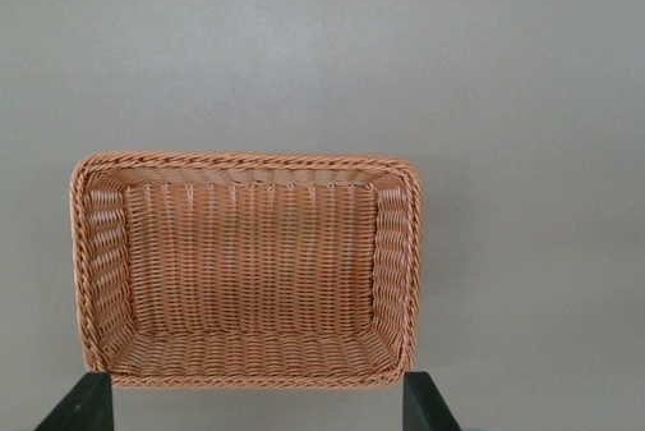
breadth of the brown basket (centimetres): 24.2
the brown basket end-to-end length (centimetres): 34.4
